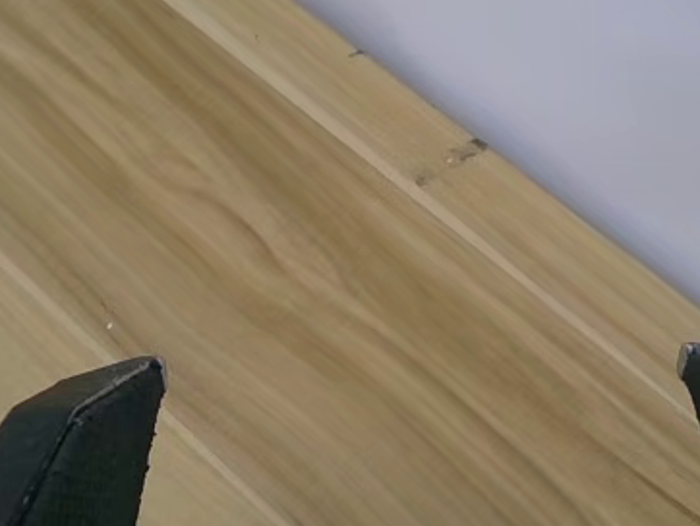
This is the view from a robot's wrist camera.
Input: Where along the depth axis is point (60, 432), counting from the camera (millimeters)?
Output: Approximately 71 mm
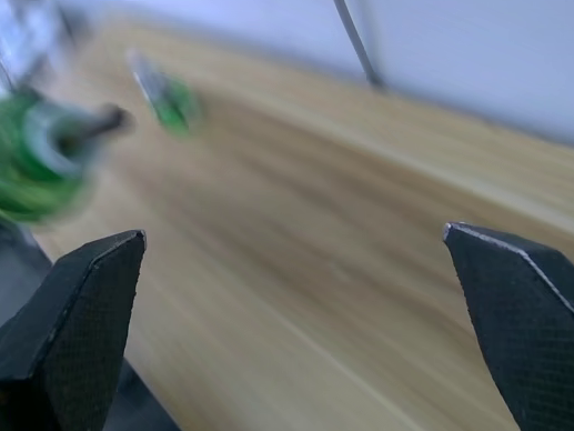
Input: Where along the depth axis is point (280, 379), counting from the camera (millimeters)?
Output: Approximately 304 mm
